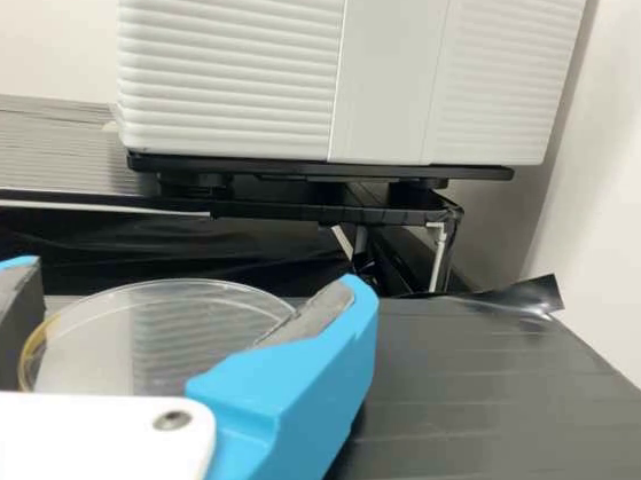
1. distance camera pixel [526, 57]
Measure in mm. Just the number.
370
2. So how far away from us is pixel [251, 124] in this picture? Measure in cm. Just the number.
33.1
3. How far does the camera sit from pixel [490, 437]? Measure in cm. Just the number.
15.3
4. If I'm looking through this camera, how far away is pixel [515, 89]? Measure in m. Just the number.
0.378
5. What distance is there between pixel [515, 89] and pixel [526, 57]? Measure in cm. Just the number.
2.3
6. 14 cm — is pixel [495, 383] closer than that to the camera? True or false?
false
